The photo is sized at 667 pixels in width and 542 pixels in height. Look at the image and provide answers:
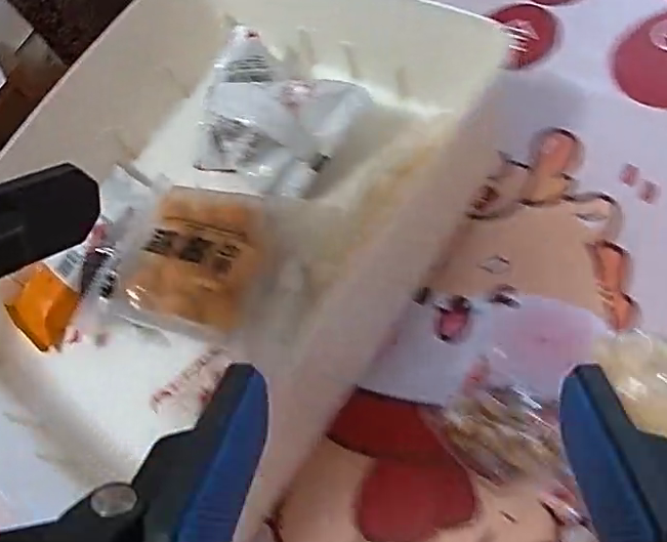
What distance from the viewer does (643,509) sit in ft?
0.244

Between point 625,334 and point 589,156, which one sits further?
point 589,156

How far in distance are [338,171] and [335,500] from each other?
7.26 inches

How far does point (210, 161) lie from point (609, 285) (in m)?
0.248

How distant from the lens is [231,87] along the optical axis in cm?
34.5

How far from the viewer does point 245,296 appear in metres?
0.310

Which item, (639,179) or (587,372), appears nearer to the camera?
(587,372)

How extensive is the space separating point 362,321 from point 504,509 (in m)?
0.109

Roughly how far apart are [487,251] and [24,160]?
282 millimetres

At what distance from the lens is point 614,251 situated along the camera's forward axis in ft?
0.982

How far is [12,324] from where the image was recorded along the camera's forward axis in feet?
1.273

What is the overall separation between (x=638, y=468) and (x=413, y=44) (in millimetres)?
288

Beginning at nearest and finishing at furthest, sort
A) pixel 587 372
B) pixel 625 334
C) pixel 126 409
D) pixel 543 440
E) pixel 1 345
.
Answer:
pixel 587 372 → pixel 543 440 → pixel 625 334 → pixel 126 409 → pixel 1 345

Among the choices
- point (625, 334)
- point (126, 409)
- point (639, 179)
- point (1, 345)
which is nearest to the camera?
point (625, 334)

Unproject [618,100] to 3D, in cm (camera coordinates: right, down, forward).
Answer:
(16.8, -10.0, 33.4)

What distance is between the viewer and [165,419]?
1.080 feet

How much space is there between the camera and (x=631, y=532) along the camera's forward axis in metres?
0.076

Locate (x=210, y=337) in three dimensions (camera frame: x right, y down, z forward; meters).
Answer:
(-0.062, 0.034, 0.310)

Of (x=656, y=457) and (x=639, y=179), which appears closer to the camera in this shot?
(x=656, y=457)

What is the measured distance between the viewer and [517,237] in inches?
12.56

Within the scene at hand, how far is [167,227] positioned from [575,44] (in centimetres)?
27.3

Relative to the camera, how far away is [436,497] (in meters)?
0.277

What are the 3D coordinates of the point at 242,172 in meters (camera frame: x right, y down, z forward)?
(-0.053, -0.056, 0.355)
